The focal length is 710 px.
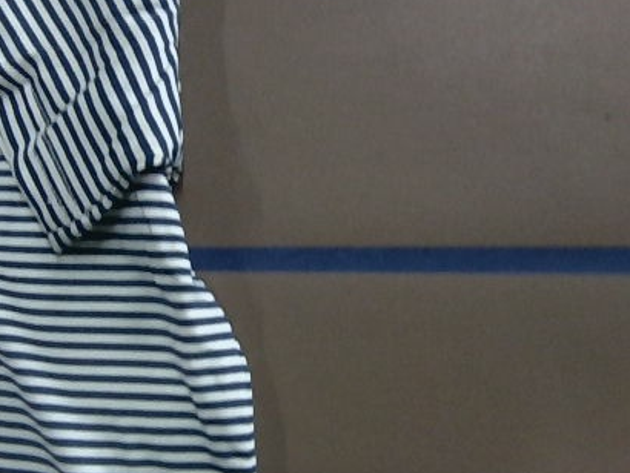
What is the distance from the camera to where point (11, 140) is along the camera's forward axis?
0.28 meters

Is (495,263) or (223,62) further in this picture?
(223,62)

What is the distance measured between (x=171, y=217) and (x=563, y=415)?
157 mm

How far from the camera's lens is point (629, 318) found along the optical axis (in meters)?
0.26

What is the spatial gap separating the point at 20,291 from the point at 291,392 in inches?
4.49

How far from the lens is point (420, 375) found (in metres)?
0.26

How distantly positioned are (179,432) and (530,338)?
133 mm

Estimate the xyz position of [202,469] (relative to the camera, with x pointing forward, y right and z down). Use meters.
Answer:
(0.258, -0.042, 0.086)

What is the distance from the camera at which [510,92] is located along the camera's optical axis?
26.8 centimetres

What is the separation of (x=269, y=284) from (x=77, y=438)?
0.09m

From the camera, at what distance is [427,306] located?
0.860 feet

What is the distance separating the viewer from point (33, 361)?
0.877 ft

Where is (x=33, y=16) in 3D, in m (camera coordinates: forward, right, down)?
(0.284, -0.114, -0.089)

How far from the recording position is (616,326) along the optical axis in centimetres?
25.5

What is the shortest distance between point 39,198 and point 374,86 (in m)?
0.14

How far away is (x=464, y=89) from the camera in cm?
27.0

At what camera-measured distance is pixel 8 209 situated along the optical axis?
0.917 ft

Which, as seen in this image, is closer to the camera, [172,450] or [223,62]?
[172,450]

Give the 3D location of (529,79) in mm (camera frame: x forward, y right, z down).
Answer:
(269, 78, -57)

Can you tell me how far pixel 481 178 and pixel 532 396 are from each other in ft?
0.26
